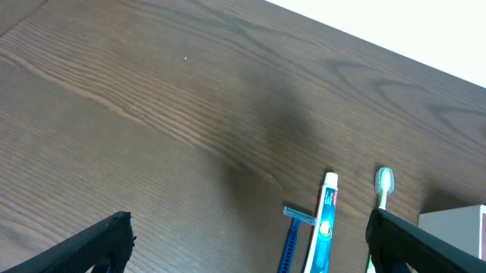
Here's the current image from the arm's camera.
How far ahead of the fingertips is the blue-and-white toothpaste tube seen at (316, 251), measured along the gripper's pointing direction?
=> Projected onto the approach axis, the distance from the fingertips to the blue-and-white toothpaste tube seen at (316, 251) comes to 0.140 m.
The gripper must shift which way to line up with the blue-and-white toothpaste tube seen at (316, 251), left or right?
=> Relative to the end effector, the blue-and-white toothpaste tube seen at (316, 251) falls on the right.
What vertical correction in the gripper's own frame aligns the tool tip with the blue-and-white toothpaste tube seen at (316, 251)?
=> The up/down offset of the blue-and-white toothpaste tube seen at (316, 251) from the tool axis, in the gripper's frame, is 0.190 m down.
